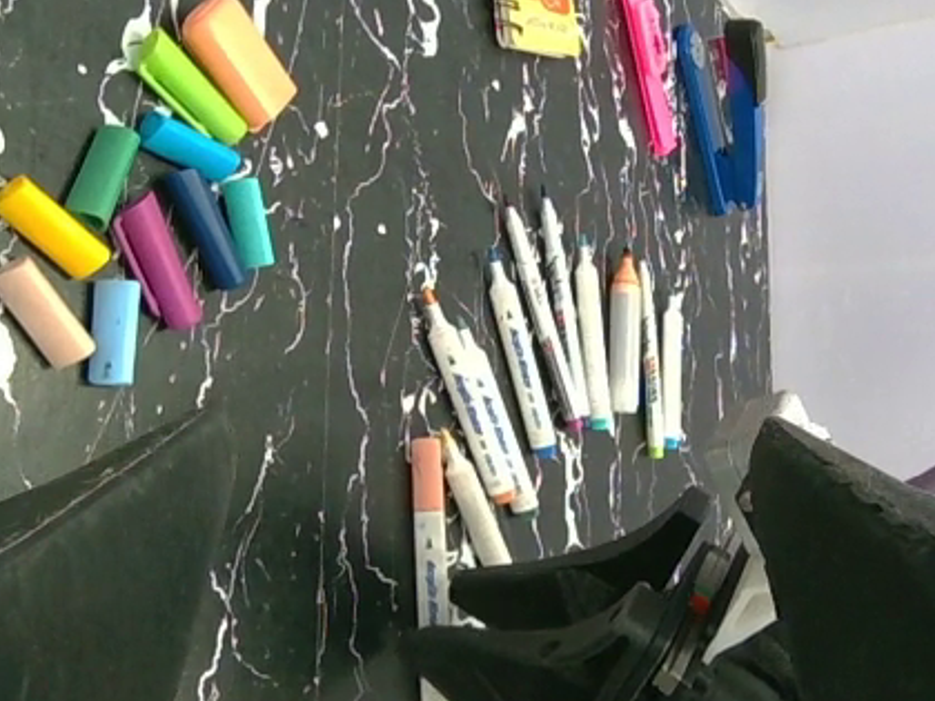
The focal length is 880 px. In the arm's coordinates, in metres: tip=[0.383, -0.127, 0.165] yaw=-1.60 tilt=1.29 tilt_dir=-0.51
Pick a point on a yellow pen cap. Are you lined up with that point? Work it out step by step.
Yellow pen cap: pixel (25, 205)
Spot straight below the gripper: (4, 437)
Error right in the picture: about -0.005 m (as if seen from straight overhead; perspective puts the point's pixel right of the landing spot)
Error up in the picture: about 0.061 m
Picture right, in the arm's axes = (cos(yaw), sin(yaw)) = (cos(-1.60), sin(-1.60)) = (-0.029, -1.000)
Picture up, in the arm's axes = (-sin(yaw), cos(yaw)) = (1.000, -0.029)
Move = error right * picture right + error up * picture up = -0.005 * (-0.029, -1.000) + 0.061 * (1.000, -0.029) = (0.061, 0.003) m
Target = tip + move = (0.383, -0.127) + (0.061, 0.003) = (0.444, -0.124) m
Distance to move = sqrt(0.061^2 + 0.003^2) = 0.061 m
Lined up (within 0.02 m)? 0.061 >= 0.02, so no
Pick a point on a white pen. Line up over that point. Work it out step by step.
White pen: pixel (528, 272)
Spot straight below the gripper: (4, 437)
Error right in the picture: about 0.252 m
Error up in the picture: about 0.089 m
Picture right, in the arm's axes = (cos(yaw), sin(yaw)) = (cos(-1.60), sin(-1.60)) = (-0.029, -1.000)
Picture up, in the arm's axes = (-sin(yaw), cos(yaw)) = (1.000, -0.029)
Move = error right * picture right + error up * picture up = 0.252 * (-0.029, -1.000) + 0.089 * (1.000, -0.029) = (0.082, -0.255) m
Target = tip + move = (0.383, -0.127) + (0.082, -0.255) = (0.465, -0.382) m
Distance to move = sqrt(0.082^2 + (-0.255)^2) = 0.268 m
Already lined up (within 0.02 m)? 0.268 >= 0.02, so no
